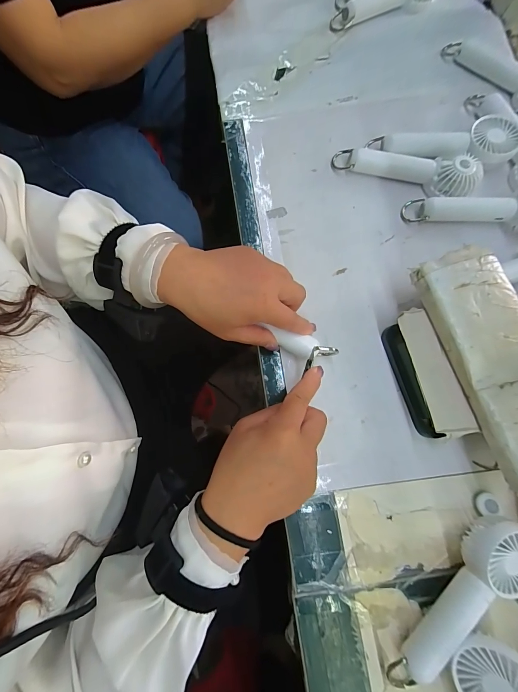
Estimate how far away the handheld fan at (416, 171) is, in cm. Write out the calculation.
Opposite edges: (330, 165), (483, 176)
Actual size: about 18.0 cm
Apparent size = sqrt((483 - 330)^2 + (176 - 165)^2) = 153 px
Focal length: about 300 px
Distance = focal length * actual size / apparent size = 300 * 18.0 / 153 = 35.3 cm
